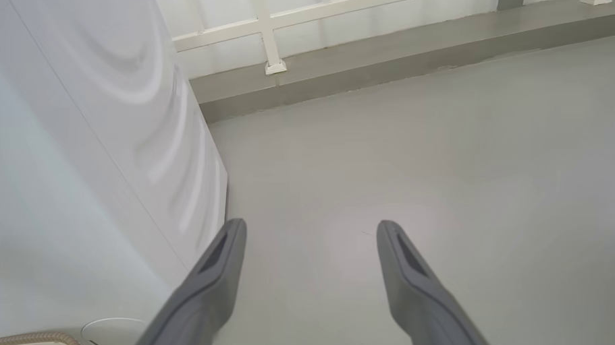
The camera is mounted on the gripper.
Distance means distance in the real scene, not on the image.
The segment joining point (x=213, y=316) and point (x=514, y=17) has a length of 145.0 cm.
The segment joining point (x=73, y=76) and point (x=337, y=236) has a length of 48.5 cm.
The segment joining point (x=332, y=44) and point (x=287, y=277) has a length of 98.6 cm.
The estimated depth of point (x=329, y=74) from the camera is 109.8 cm.
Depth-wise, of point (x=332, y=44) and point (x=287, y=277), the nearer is point (x=287, y=277).
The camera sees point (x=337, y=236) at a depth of 64.5 cm.
